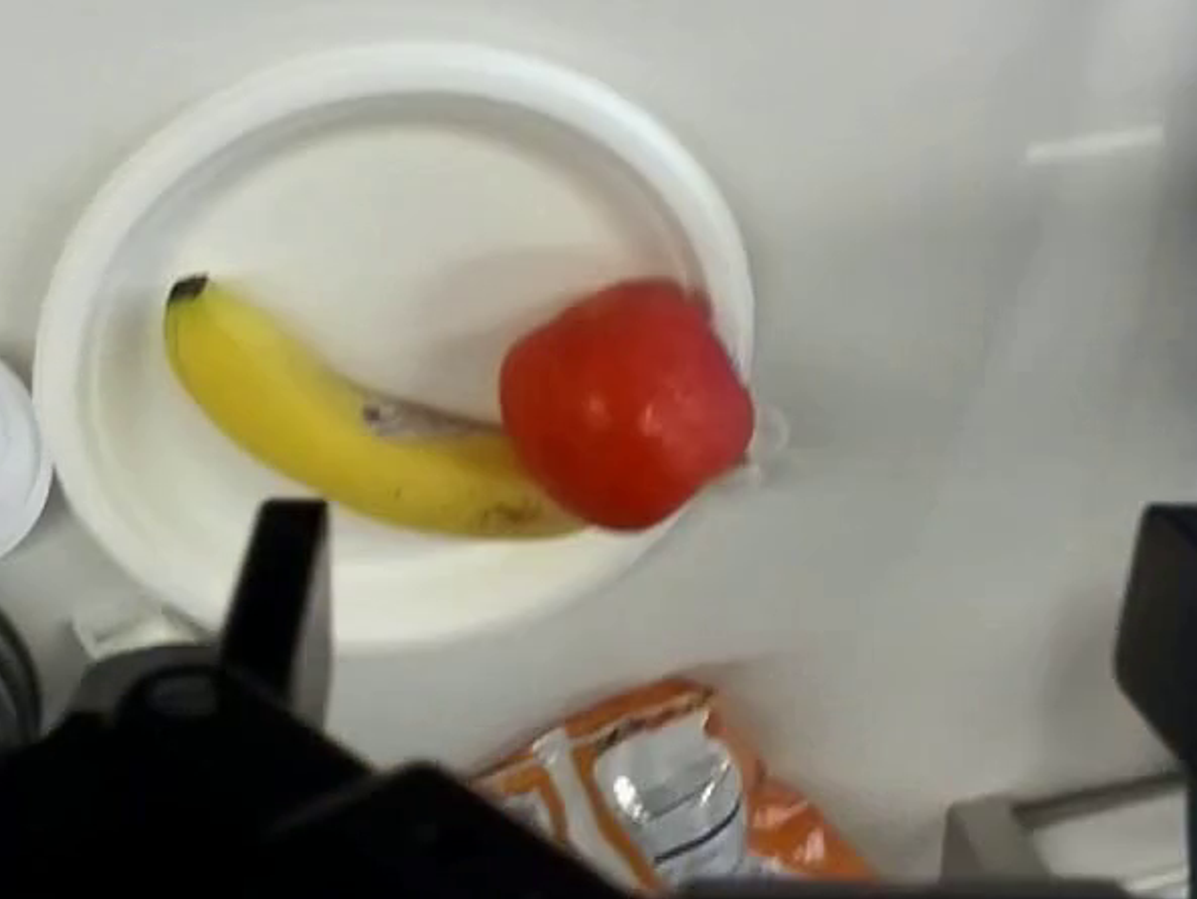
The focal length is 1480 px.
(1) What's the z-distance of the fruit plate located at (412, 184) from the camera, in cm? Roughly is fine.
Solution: about 45cm
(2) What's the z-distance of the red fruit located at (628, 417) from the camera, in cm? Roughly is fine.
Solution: about 43cm
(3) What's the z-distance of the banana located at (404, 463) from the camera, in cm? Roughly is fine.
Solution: about 46cm
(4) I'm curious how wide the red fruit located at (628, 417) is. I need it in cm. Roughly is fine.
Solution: about 7cm
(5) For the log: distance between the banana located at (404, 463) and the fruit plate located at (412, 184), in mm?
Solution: about 86mm
